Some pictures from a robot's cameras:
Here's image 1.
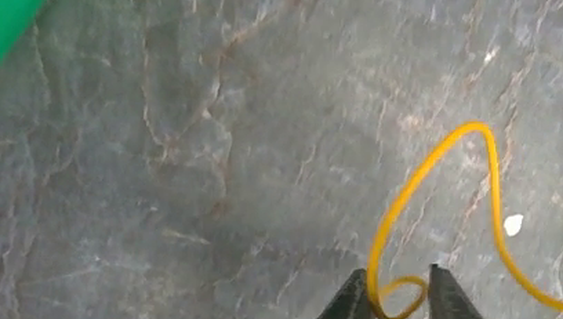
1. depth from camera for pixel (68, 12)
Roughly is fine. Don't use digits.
seventeen centimetres
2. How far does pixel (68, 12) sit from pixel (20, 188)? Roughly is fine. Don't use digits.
five centimetres
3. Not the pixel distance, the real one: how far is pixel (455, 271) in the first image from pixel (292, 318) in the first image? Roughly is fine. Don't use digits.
five centimetres
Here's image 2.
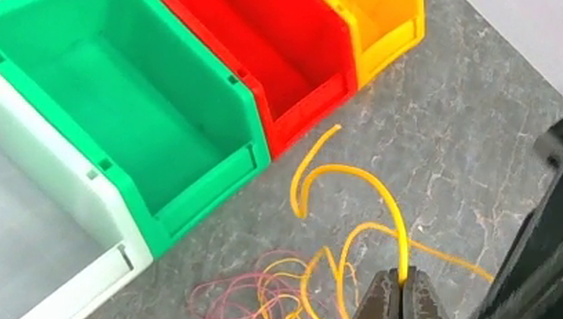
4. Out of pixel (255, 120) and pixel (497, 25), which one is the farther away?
pixel (497, 25)
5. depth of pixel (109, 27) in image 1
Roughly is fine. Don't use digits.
seventeen centimetres
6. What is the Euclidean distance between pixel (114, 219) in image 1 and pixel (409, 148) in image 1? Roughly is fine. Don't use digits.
nine centimetres
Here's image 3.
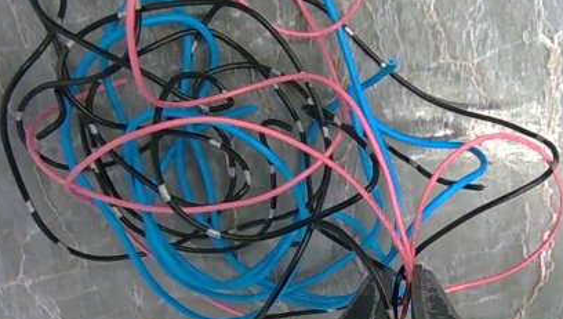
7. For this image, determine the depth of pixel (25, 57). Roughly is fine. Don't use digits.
seventeen centimetres
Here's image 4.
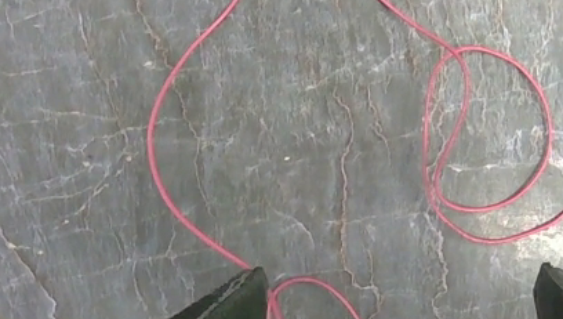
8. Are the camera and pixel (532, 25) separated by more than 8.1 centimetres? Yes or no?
yes
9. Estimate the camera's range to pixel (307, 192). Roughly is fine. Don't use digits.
twenty-one centimetres
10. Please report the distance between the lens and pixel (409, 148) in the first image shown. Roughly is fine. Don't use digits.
eighteen centimetres
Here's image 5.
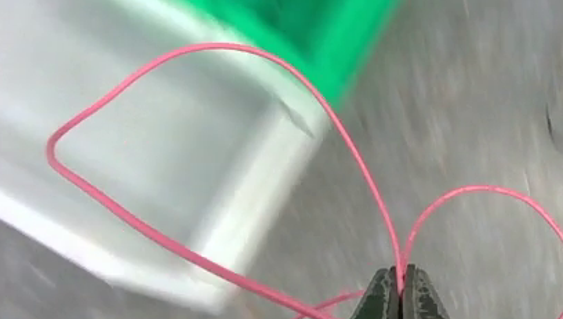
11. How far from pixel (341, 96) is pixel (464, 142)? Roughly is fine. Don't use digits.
eight centimetres
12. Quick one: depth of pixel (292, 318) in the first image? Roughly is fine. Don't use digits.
eighteen centimetres
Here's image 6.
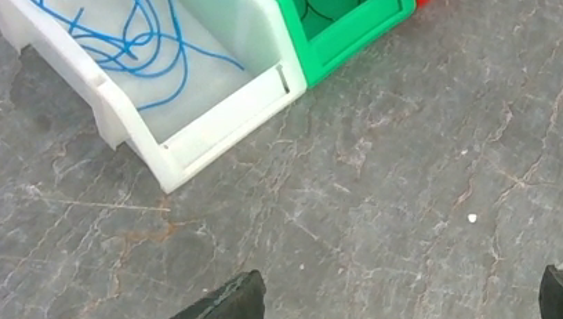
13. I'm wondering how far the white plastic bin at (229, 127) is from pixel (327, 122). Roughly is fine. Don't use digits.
nine centimetres
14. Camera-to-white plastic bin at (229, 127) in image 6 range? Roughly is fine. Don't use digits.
thirty-nine centimetres
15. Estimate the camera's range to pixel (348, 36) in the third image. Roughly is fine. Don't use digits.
sixteen centimetres
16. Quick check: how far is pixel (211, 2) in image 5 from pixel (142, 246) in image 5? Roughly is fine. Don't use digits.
twelve centimetres
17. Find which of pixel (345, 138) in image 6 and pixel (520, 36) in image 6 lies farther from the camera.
pixel (520, 36) in image 6
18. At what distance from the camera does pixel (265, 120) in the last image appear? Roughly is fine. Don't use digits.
forty-one centimetres
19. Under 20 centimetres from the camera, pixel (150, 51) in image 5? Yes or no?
no
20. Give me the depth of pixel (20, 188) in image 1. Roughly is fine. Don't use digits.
seventeen centimetres
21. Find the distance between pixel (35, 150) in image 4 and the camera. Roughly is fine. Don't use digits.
twenty-three centimetres
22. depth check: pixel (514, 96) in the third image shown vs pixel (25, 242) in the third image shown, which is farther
pixel (25, 242) in the third image shown
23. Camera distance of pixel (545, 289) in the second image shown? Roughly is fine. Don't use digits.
fourteen centimetres
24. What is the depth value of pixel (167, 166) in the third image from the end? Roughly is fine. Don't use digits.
twenty-two centimetres
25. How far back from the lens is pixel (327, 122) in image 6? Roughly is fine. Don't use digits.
forty-five centimetres
